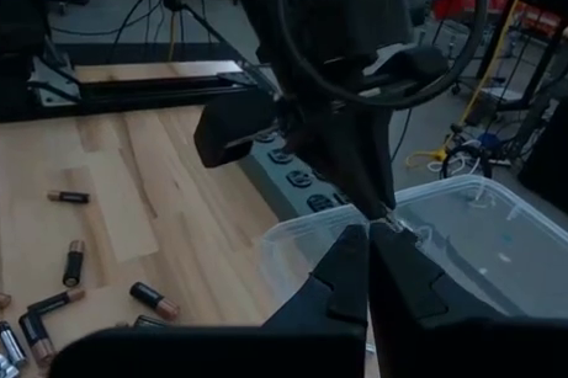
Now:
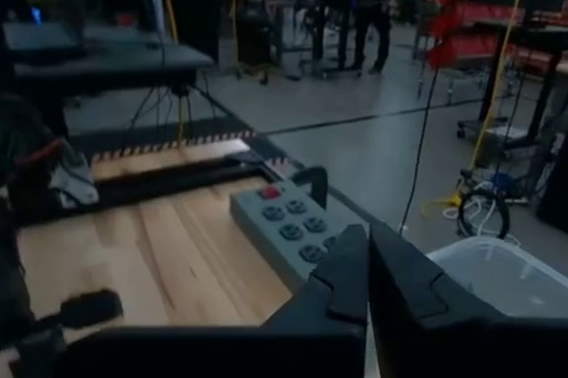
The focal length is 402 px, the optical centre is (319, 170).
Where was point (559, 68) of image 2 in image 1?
[566, 32]
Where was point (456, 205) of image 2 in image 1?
[441, 159]
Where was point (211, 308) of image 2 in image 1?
[193, 221]
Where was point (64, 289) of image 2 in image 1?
[43, 186]
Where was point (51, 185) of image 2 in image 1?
[31, 79]
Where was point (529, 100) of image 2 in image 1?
[529, 64]
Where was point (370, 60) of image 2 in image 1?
hidden
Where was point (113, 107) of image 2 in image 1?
[100, 19]
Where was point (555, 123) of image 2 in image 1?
[551, 89]
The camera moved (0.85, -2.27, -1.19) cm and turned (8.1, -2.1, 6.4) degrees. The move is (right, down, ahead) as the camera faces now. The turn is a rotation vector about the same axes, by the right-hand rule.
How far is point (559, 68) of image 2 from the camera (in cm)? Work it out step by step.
Match in image 1: (566, 32)
Lens distortion: small
With the camera's turn undone = (566, 32) rotated by (-8.1, 2.1, -6.4) degrees = (562, 64)
Parallax in y = 64 − 68 = -4 px, too small to triangulate
Estimated depth ≈ 230.5 cm
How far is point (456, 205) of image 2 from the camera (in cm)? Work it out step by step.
Match in image 1: (441, 159)
Lens distortion: small
With the camera's turn undone = (441, 159) rotated by (-8.1, 2.1, -6.4) degrees = (459, 201)
Parallax in y = 201 − 205 = -4 px, too small to triangulate
Estimated depth ≈ 227.4 cm
